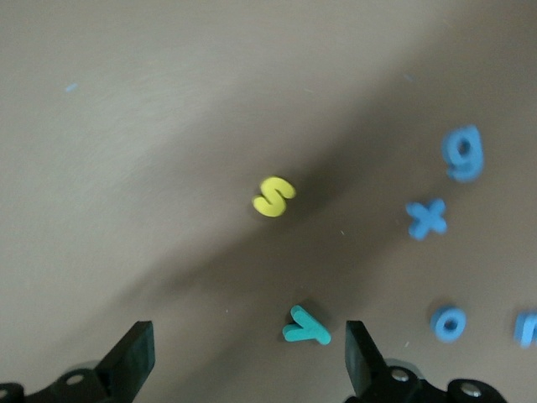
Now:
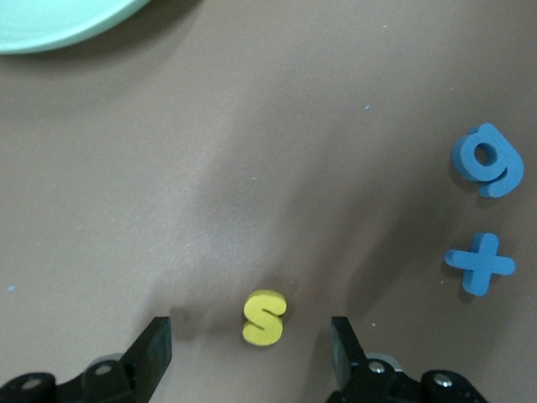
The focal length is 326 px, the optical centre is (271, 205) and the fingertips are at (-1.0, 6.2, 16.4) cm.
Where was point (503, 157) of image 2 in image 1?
[472, 153]
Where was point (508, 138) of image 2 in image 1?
[479, 142]
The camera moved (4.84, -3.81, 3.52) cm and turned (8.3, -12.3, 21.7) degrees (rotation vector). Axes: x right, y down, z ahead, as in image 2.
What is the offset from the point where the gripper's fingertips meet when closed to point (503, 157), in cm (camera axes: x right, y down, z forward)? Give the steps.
Match in image 1: (472, 153)
Lens distortion: small
Corrected for the turn = (472, 153) rotated by (-8.3, 12.3, -21.7) degrees = (543, 101)
Shift in y = 101 - 157 = -56 px
Pixels from centre = 101 - 205 = -104 px
Depth = (focal length × move down - pixels from centre × move ahead) / shift = (326 × (-3.81) - (-104) × 3.52) / (-56) = (-1242.06 - (-366.08)) / (-56) = -875.98 / (-56) = 15.6 cm
Right of the camera ≈ 11.3 cm
Down from the camera ≈ -2.3 cm
Offset = (right, down, depth) - fingertips = (11.3, -2.3, 15.6) - (-1.0, 6.2, 16.4) = (12.3, -8.5, -0.8) cm
If I closed now, would that point be between the fingertips? no
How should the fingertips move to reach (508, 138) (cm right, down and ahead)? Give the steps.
Match in image 1: (479, 142)
Lens distortion: small
Corrected for the turn = (479, 142) rotated by (-8.3, 12.3, -21.7) degrees = (545, 87)
Shift in y = 87 - 138 = -51 px
Pixels from centre = 87 - 205 = -118 px
Depth = (focal length × move down - pixels from centre × move ahead) / shift = (326 × (-3.81) - (-118) × 3.52) / (-51) = (-1242.06 - (-415.36)) / (-51) = -826.7 / (-51) = 16.2 cm
Right of the camera = (x - centre x) × depth / focal length = (508 - 271) × 16.2 / 326 = 11.8 cm
Down from the camera = (y - centre y) × depth / focal length = (138 - 205) × 16.2 / 326 = -3.3 cm
Offset = (right, down, depth) - fingertips = (11.8, -3.3, 16.2) - (-1.0, 6.2, 16.4) = (12.8, -9.5, -0.2) cm
If I closed now, would that point be between the fingertips? no
